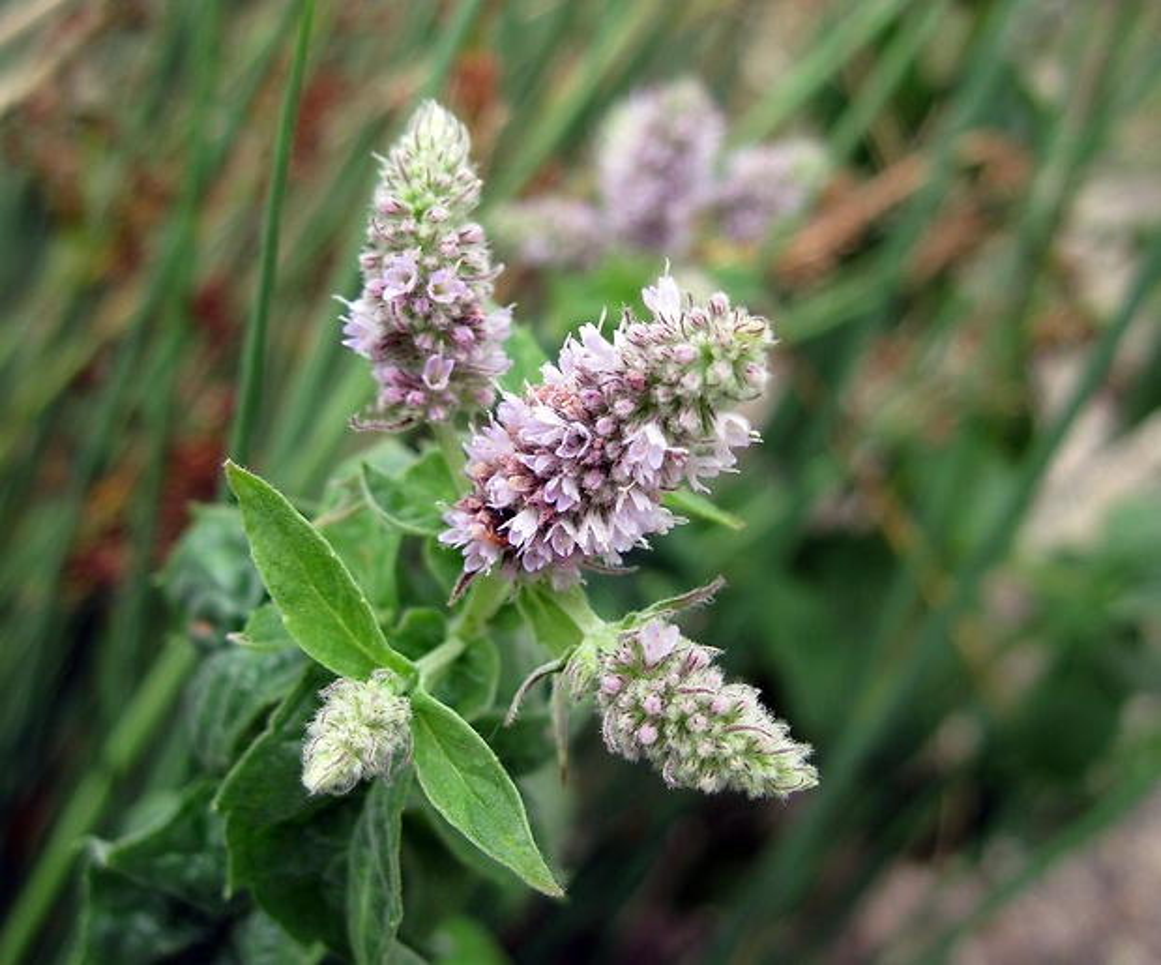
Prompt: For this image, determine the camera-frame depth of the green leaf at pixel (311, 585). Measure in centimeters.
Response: It's about 14.2 centimeters away.

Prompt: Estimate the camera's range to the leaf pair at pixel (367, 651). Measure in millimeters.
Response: Depth: 143 millimeters.

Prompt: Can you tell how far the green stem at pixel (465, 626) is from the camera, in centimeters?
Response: Roughly 15.5 centimeters from the viewpoint.

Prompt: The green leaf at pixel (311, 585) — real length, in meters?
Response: About 0.019 meters, I think.

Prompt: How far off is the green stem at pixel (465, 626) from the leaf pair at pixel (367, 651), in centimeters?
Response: The distance is about 1.3 centimeters.

